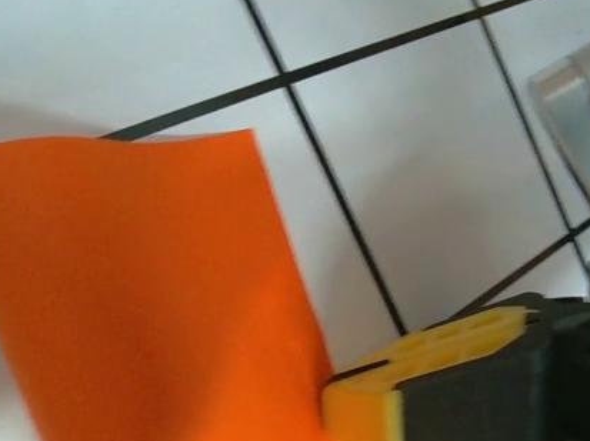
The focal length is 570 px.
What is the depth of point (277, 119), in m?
0.180
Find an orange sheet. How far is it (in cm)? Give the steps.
Pixel: (132, 266)
Edge pixels: (41, 436), (321, 341)
Apparent size = √((321 - 41)² + (436 - 341)²) = 296 px
Actual size ≈ 8.3 cm
Distance from the camera = focal length · actual size / apparent size = 570 · 8.3 / 296 = 16.0 cm
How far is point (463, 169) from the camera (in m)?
0.215
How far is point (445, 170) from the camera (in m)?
0.211
